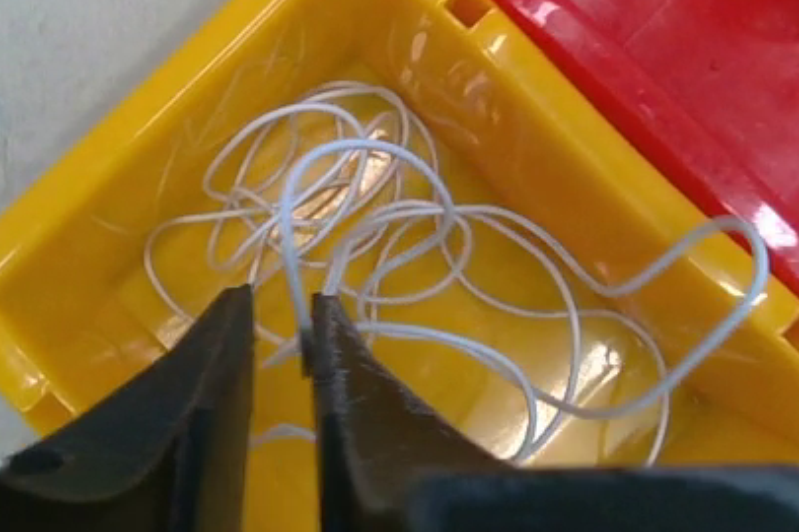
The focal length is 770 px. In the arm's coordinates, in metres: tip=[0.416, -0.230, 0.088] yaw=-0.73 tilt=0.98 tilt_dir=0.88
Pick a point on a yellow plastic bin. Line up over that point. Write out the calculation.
Yellow plastic bin: at (48, 302)
Where the gripper would land: (306, 301)
Gap right in the picture ≈ -0.047 m
Gap up in the picture ≈ 0.001 m
Picture right, in the arm's axes = (cos(yaw), sin(yaw)) = (cos(-0.73), sin(-0.73)) = (0.745, -0.667)
Picture up, in the arm's axes = (-sin(yaw), cos(yaw)) = (0.667, 0.745)
Move = gap right × picture right + gap up × picture up = -0.047 × (0.745, -0.667) + 0.001 × (0.667, 0.745) = (-0.034, 0.032) m
Target = tip + move = (0.416, -0.230) + (-0.034, 0.032) = (0.382, -0.198) m
Length of the move = √((-0.034)² + 0.032²) = 0.047 m
Lined up already (within 0.02 m)? 0.047 ≥ 0.02, so no
